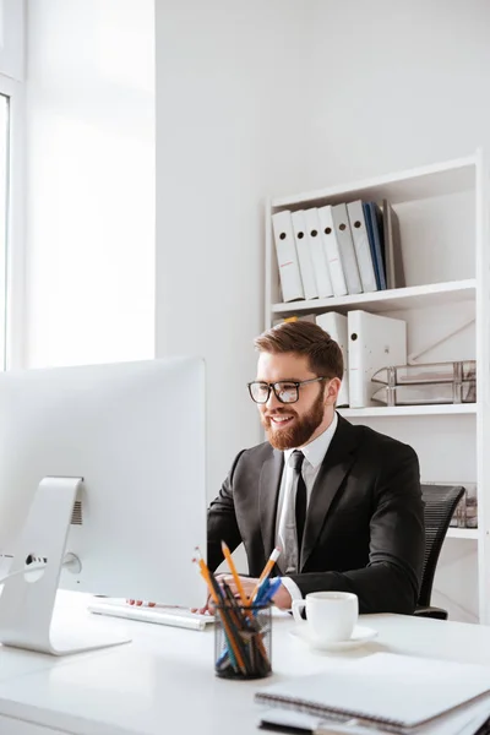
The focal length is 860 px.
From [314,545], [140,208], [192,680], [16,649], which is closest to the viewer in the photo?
[192,680]

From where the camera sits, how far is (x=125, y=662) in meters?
1.28

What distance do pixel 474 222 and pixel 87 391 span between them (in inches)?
74.5

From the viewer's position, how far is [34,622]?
1.38 m

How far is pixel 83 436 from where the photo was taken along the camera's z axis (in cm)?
142

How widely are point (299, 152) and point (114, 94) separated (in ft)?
2.83

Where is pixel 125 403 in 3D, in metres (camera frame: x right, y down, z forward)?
(-0.19, 0.06, 1.38)

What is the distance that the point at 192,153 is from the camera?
2.82 metres

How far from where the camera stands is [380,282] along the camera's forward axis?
288 cm

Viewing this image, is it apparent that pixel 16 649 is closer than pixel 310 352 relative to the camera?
Yes

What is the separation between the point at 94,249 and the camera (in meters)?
2.79

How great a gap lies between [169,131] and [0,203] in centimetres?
66

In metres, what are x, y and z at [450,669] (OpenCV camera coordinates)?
(0.27, 0.39, 1.13)

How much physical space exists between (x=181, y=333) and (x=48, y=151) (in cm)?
81

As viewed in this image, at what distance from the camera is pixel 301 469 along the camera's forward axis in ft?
6.75

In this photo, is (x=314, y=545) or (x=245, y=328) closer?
(x=314, y=545)

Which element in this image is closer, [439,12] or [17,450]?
[17,450]

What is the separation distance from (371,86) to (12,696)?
2.67 m

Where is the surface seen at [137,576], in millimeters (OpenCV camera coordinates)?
(-168, 328, 1357)

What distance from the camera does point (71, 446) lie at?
144 cm

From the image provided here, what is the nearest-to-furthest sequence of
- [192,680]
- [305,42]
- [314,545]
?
[192,680]
[314,545]
[305,42]

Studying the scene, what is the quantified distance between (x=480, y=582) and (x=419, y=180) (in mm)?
1290

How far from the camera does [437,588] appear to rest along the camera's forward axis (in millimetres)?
2893
